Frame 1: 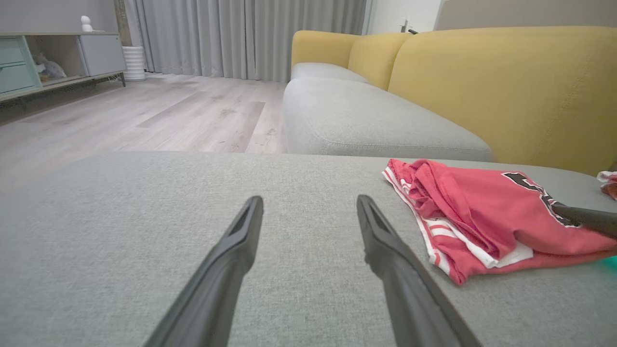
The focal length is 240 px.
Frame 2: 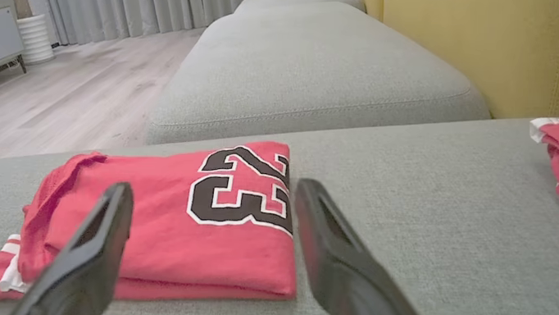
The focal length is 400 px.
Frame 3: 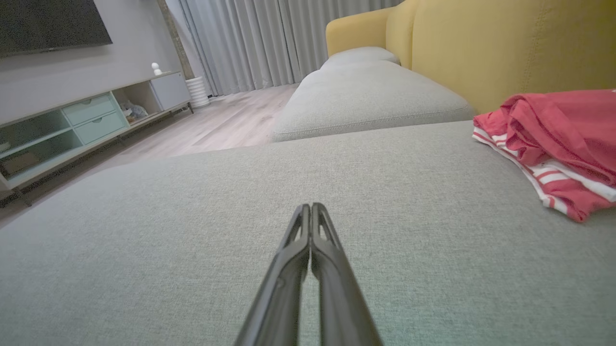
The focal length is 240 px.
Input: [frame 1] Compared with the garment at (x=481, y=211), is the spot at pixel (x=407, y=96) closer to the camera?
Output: no
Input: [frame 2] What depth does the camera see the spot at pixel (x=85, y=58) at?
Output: 2924 mm
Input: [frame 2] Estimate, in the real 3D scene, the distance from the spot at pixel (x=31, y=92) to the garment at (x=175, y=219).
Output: 2458 mm
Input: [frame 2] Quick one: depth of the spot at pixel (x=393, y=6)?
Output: 1381 mm
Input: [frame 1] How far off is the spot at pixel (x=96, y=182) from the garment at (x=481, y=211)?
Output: 425 mm
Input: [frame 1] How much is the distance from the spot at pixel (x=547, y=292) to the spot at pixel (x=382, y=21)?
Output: 2947 mm
